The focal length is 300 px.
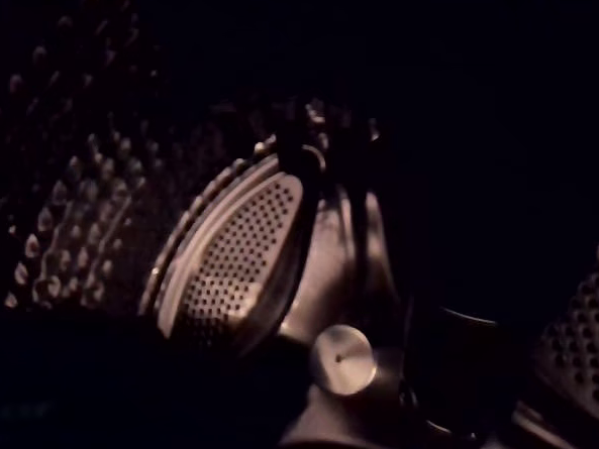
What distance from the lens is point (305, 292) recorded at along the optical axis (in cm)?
11.3

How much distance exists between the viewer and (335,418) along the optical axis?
0.128 m

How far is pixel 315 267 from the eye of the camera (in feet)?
0.370

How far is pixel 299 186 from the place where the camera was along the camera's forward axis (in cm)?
12.3

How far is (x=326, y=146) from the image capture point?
5.65 inches

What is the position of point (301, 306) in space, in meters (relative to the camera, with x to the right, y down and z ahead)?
(0.001, 0.031, 0.113)

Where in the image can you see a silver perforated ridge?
(239, 257)

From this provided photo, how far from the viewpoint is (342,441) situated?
9.5 cm

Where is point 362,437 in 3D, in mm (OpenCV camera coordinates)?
(26, 90, 122)

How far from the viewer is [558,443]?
0.309 ft

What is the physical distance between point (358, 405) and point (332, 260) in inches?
2.80

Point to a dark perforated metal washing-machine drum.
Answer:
(70, 241)

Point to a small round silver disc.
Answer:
(341, 358)

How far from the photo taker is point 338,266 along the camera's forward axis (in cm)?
11.5
